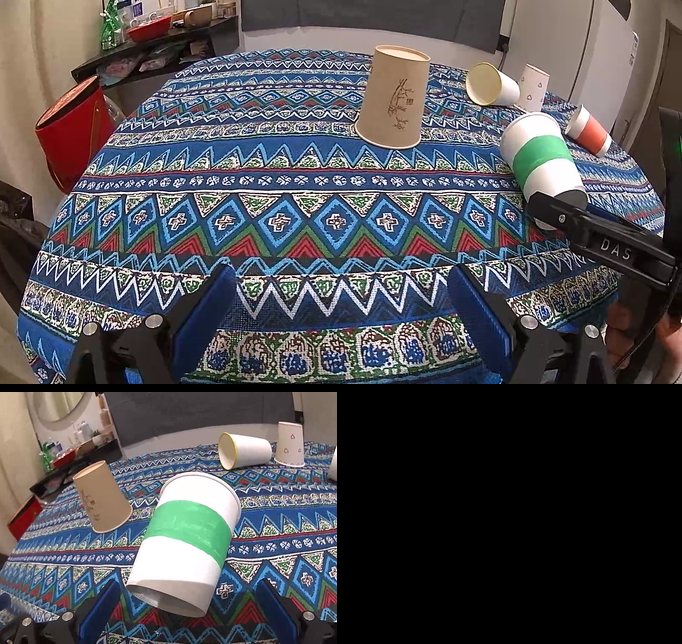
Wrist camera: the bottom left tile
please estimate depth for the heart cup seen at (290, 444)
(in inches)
10.1 inches
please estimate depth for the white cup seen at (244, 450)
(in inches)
10.0 inches
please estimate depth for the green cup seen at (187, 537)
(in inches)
3.7 inches
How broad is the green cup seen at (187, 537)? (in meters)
0.054 meters
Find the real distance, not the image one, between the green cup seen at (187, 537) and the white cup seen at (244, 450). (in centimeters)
23.9 centimeters
